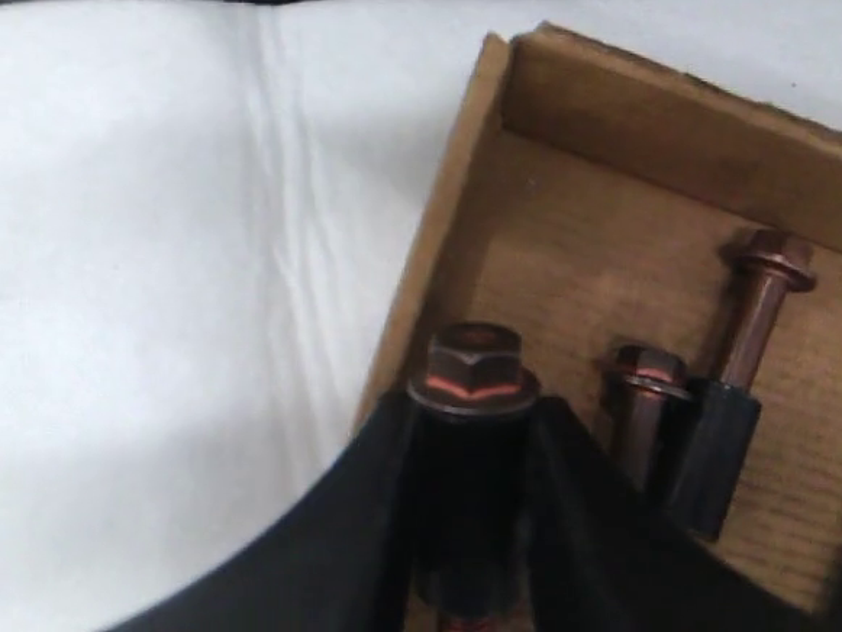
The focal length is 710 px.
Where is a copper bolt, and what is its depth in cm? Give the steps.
Location: (774, 261)
Endpoints: (717, 361), (796, 238)
Size in the image = √((796 − 717)² + (361 − 238)²) = 146 px
Real size ≈ 3.6 cm
Distance from the camera = focal length × real size / size in the image = 710 × 3.6 / 146 = 17.5 cm
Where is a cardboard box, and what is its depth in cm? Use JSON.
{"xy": [597, 181], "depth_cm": 18.3}
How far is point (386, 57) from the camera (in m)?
0.179
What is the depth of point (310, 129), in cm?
17.2
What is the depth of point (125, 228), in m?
0.160
